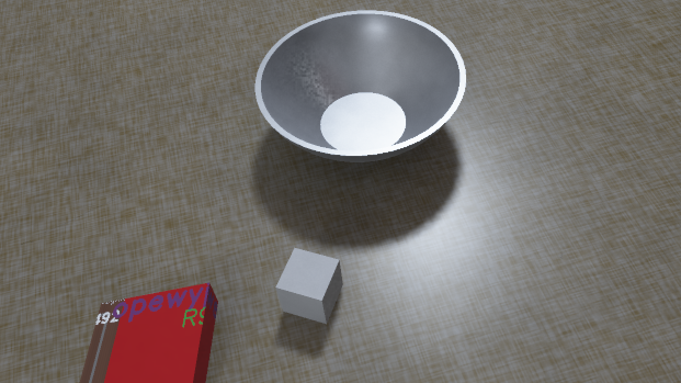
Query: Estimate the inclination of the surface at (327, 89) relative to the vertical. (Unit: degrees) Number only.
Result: 47
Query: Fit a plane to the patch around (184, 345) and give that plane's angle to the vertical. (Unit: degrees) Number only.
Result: 73
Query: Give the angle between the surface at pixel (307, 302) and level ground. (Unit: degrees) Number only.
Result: 89
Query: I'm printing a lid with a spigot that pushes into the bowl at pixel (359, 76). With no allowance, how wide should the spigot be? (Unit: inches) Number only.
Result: 5.1
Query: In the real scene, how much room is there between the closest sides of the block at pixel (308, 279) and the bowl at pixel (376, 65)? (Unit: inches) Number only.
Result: 2.4
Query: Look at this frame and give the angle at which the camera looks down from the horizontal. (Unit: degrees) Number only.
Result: 51
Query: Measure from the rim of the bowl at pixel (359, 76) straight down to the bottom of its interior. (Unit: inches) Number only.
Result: 1.7
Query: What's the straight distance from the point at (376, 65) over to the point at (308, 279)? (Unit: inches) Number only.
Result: 7.4
